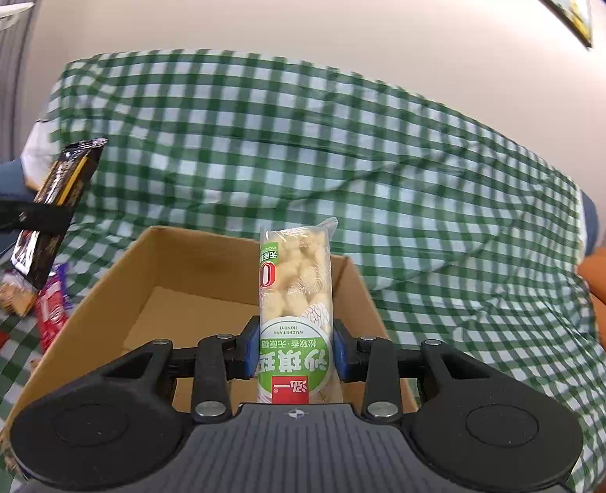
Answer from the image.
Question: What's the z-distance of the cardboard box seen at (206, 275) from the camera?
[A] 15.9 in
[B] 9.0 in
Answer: [A] 15.9 in

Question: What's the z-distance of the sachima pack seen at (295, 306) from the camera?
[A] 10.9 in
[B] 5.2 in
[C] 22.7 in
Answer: [B] 5.2 in

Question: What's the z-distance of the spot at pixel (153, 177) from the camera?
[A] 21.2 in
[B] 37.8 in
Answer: [A] 21.2 in

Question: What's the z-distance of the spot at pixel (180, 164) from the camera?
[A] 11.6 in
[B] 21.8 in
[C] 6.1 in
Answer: [B] 21.8 in

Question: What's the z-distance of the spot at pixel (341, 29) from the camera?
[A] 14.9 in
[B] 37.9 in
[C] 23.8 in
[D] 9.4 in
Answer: [C] 23.8 in

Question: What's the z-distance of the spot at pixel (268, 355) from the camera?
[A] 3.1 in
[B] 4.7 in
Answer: [B] 4.7 in

